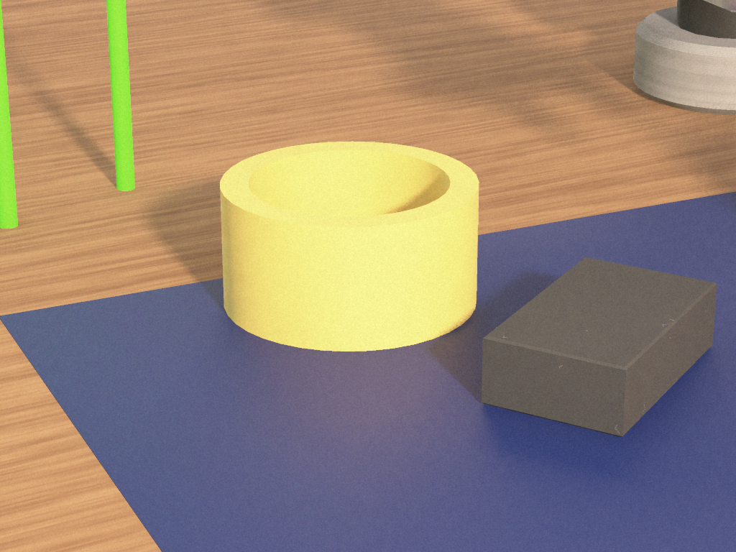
<question>In the actual world, the spot at (x=635, y=351) is how far from the spot at (x=289, y=294)? No need to be exact.</question>
<answer>They're about 13cm apart.</answer>
<question>How far from the camera would you say the box seen at (x=599, y=345) is? No need to be exact.</question>
<answer>Close to 62cm.</answer>
<question>What's the distance from my viewpoint to the spot at (x=486, y=111)? No need to be exact.</question>
<answer>Its depth is about 95cm.</answer>
<question>How far into the scene is the spot at (x=642, y=336), counting from the camera? No need to be exact.</question>
<answer>Close to 63cm.</answer>
<question>How far from the camera would you say the spot at (x=190, y=550) is? No need to be exact.</question>
<answer>That's 55cm.</answer>
<question>Tell me if the spot at (x=490, y=17) is beyond 280cm from the camera. Reply YES or NO.</question>
<answer>NO.</answer>
<question>I want to know how far the spot at (x=635, y=351) is from the camera. No need to be exact.</question>
<answer>About 62cm from the camera.</answer>
<question>what is distance of the spot at (x=289, y=294) to the camera
No need to be exact.</question>
<answer>Somewhere near 68cm.</answer>
